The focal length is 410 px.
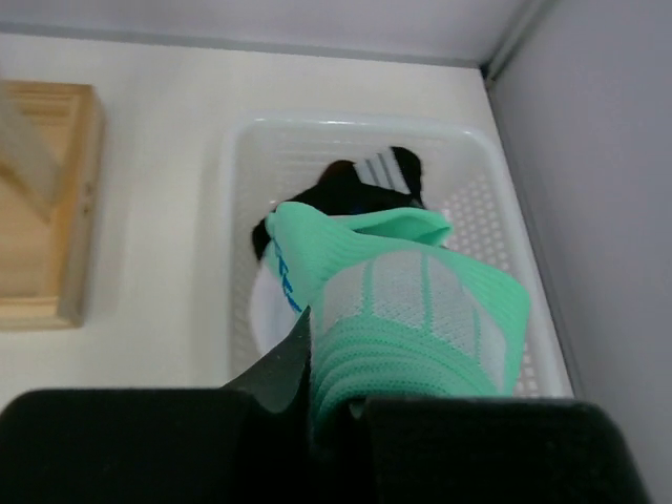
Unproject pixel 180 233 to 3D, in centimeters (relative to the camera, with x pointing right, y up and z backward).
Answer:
(-16.0, 2.3, -42.2)

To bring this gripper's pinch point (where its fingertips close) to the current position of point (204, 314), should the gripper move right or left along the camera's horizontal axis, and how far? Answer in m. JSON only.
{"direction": "left", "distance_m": 0.123}

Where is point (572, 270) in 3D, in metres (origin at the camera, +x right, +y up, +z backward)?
(0.288, -0.018, -0.497)

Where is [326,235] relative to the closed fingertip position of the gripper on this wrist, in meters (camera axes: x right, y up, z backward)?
(0.000, 0.027, 0.006)

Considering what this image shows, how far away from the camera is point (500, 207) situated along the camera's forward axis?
0.382 meters

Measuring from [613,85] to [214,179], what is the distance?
442 millimetres

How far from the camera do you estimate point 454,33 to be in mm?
572

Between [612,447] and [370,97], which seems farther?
[370,97]

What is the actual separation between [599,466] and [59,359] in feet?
1.402

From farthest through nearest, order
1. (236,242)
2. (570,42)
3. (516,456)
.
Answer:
(570,42), (236,242), (516,456)

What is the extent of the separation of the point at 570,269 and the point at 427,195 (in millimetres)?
207

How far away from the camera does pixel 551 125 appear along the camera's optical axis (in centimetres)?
52.3

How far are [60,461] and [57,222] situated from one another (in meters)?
0.392

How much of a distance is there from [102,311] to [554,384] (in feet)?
1.305

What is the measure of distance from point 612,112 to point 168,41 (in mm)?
534

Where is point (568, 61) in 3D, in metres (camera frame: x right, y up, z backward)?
(0.281, 0.235, -0.491)

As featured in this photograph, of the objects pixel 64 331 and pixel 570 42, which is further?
pixel 570 42

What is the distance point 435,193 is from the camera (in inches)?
17.88

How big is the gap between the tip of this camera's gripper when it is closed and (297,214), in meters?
0.037

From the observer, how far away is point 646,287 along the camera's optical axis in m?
0.407

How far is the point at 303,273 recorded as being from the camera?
0.467 ft

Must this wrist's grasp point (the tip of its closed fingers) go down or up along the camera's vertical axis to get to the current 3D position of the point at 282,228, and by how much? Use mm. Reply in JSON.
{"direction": "up", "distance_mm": 30}

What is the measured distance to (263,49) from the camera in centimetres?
54.6

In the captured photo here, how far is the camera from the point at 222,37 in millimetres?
541

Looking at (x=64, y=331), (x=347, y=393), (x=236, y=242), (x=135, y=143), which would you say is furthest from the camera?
(x=135, y=143)

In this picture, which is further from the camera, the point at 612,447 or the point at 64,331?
the point at 64,331

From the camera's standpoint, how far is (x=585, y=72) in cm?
46.8
